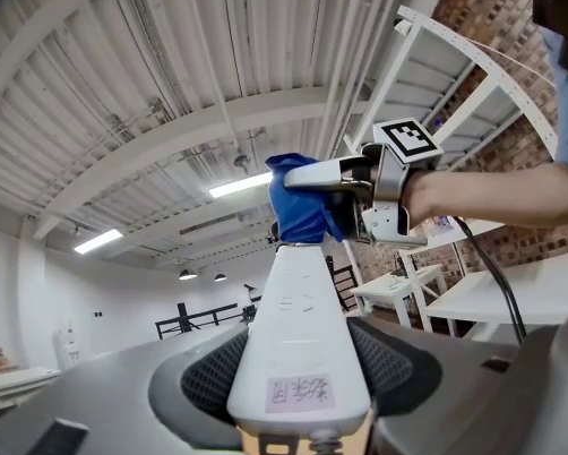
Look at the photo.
more distant of the point at (376, 337) / the point at (277, 171)	the point at (277, 171)
lens-to-point at (260, 182) distance	2.15 m
the point at (226, 307) farther than the point at (445, 242) by	1.93 m
viewer distance to the point at (310, 131)	2.22 m
depth of the point at (225, 179)	2.66 m
